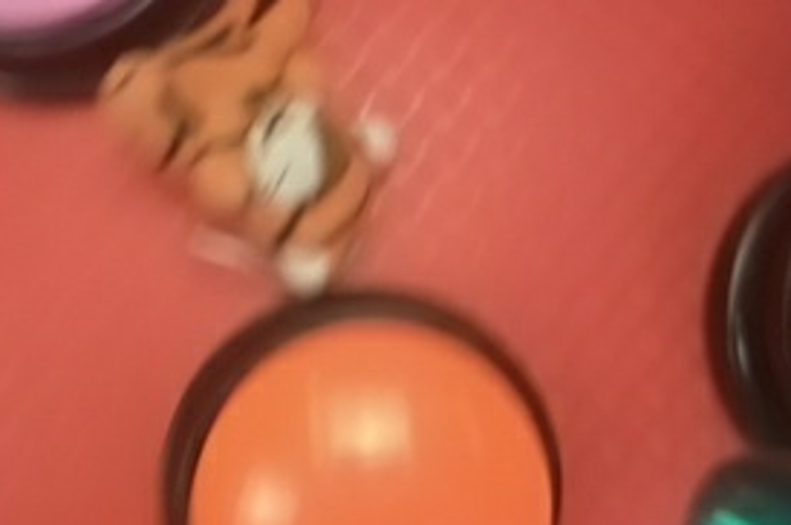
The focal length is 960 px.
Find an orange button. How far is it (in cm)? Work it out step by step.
Position in the image: (368, 514)
Edges: (189, 509), (552, 509)
Apparent size = 552 − 189 = 363 px
True size ≈ 7.0 cm
Depth = focal length × true size / apparent size = 960 × 7.0 / 363 = 18.5 cm
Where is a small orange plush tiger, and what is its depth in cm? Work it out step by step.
Position in the image: (220, 108)
Edges: (187, 31), (365, 209)
Apparent size = √((365 − 187)² + (209 − 31)²) = 252 px
True size ≈ 5.2 cm
Depth = focal length × true size / apparent size = 960 × 5.2 / 252 = 19.8 cm
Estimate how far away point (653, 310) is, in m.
0.22
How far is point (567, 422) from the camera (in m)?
0.22
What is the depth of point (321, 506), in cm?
17.8
